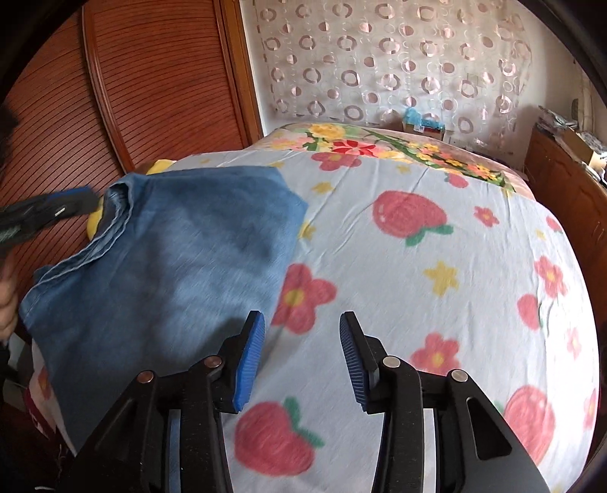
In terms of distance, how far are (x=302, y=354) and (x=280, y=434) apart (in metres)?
0.050

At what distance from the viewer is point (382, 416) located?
3.96 inches

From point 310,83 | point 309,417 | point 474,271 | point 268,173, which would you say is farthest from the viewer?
point 310,83

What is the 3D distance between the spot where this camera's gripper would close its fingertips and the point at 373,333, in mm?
45

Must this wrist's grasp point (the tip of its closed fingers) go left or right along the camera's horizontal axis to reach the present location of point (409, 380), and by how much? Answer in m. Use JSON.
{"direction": "right", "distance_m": 0.036}

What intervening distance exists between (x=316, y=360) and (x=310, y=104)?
7.005ft

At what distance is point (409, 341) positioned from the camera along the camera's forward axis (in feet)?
0.418

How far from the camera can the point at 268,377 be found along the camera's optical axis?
124mm

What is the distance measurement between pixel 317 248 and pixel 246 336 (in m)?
0.108

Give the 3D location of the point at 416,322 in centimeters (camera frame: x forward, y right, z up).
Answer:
(13.5, 7.5, -4.1)

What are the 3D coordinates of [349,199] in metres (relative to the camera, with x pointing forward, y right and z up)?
(0.226, 0.049, 0.060)

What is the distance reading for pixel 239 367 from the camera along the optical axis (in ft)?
0.251

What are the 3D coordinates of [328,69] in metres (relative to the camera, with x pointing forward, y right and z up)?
(1.416, 0.222, 1.524)

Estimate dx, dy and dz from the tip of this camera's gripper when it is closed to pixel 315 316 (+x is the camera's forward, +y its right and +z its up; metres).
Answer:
(0.019, 0.008, 0.000)

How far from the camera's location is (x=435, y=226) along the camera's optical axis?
189 millimetres

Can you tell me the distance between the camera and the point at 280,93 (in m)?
1.719

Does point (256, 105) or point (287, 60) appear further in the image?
point (256, 105)

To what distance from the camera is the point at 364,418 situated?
0.102 meters

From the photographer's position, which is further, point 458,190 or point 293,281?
point 458,190

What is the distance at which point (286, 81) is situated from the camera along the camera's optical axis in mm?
1606

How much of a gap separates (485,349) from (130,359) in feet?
0.762

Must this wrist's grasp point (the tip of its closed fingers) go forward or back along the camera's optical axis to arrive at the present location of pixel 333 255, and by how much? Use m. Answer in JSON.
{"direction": "forward", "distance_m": 0.051}

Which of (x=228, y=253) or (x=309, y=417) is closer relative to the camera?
(x=309, y=417)

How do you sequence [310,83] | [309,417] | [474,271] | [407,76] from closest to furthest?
[309,417], [474,271], [407,76], [310,83]

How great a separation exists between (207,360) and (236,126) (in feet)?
4.117

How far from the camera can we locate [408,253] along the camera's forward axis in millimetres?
173

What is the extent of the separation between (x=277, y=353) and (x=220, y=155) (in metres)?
0.349
